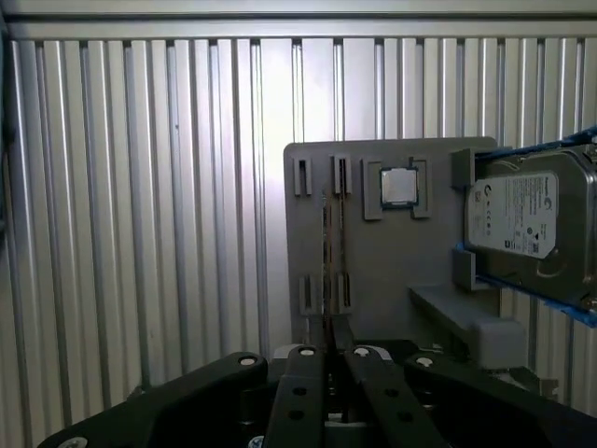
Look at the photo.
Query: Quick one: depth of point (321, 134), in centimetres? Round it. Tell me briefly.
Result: Estimated at 35 cm.
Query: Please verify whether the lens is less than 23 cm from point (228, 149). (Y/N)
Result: N
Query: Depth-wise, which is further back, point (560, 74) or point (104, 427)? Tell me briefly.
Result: Point (560, 74) is further away.
